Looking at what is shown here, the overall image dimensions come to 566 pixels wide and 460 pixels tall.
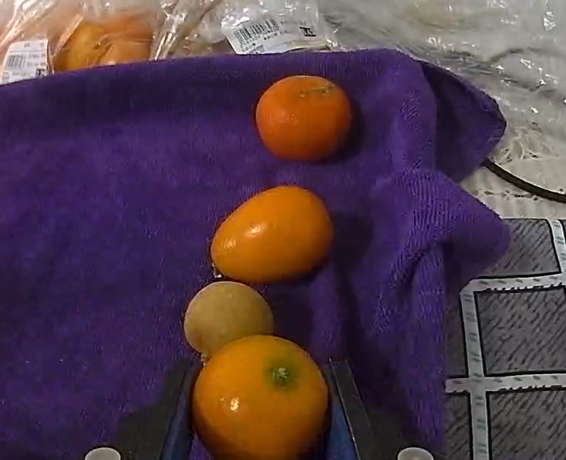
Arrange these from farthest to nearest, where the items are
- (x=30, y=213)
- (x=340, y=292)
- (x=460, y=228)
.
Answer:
(x=30, y=213)
(x=340, y=292)
(x=460, y=228)

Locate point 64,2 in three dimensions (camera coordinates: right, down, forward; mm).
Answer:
(-157, -169, 287)

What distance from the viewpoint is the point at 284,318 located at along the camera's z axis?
15.2 cm

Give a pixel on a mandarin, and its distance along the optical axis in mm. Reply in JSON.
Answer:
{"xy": [303, 118], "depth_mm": 190}

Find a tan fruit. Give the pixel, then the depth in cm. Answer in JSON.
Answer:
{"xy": [227, 319], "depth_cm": 13.2}

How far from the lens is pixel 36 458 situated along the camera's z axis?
12.5cm

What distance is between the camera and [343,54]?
207 mm

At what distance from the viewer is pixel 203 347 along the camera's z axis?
134 millimetres

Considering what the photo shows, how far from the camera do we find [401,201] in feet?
0.473

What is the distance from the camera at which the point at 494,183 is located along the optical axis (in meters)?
0.194

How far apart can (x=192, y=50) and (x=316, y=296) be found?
0.157 m

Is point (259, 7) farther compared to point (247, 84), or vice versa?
point (259, 7)

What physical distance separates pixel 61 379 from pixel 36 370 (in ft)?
0.041

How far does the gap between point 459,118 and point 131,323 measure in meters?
0.166

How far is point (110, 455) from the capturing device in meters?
0.074

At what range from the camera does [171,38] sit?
25.1 centimetres

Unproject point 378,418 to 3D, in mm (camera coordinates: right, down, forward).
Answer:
(20, 39, 90)

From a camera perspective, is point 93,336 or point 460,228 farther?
point 93,336

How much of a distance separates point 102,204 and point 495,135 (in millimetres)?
186
